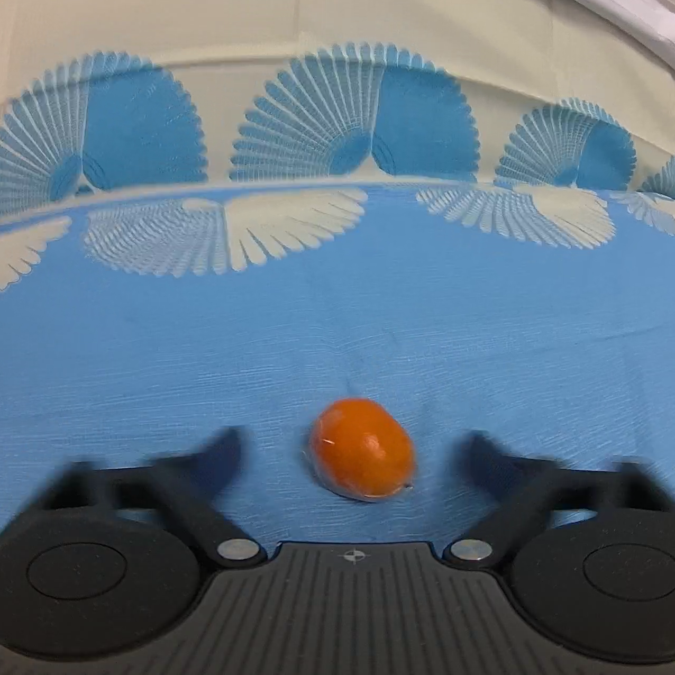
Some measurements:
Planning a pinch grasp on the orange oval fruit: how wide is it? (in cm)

about 3.5 centimetres

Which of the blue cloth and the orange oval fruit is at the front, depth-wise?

the orange oval fruit

